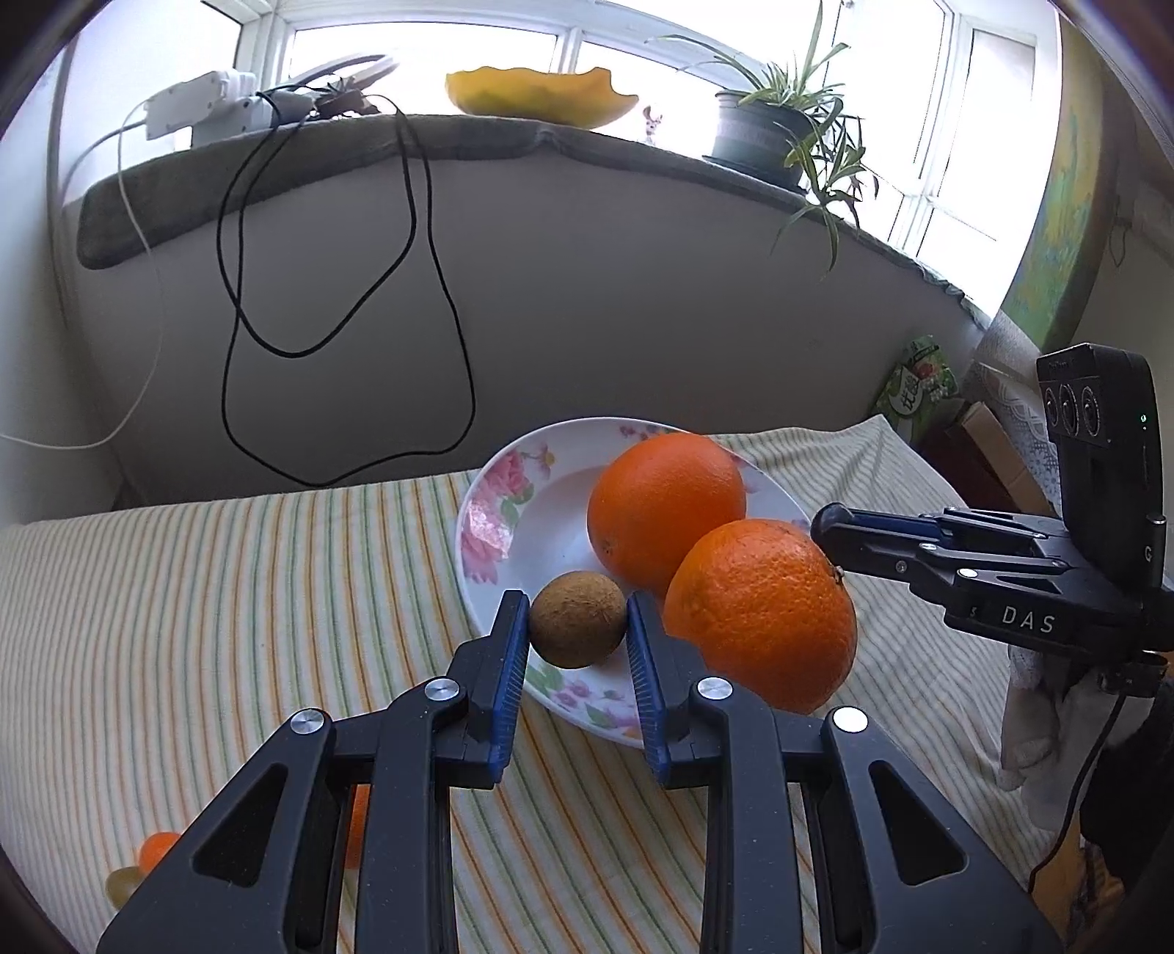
Comparing how far the yellow bowl at (585,100) and the flowered plate at (523,511) are from the camera, the nearer is the flowered plate.
